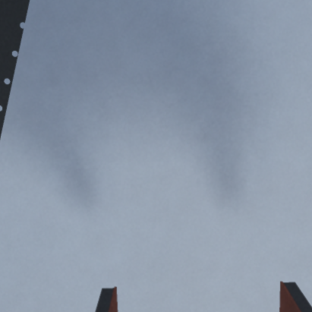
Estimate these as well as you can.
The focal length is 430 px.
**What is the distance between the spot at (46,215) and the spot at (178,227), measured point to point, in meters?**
Estimated: 0.056 meters.

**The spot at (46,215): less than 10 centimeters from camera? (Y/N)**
N

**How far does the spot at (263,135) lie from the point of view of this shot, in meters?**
The spot at (263,135) sits about 0.178 meters away.

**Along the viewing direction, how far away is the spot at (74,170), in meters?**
Somewhere near 0.182 meters.

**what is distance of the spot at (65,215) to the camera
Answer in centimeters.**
18.6 centimeters or so.

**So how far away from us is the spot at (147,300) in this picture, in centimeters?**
Around 19.3 centimeters.

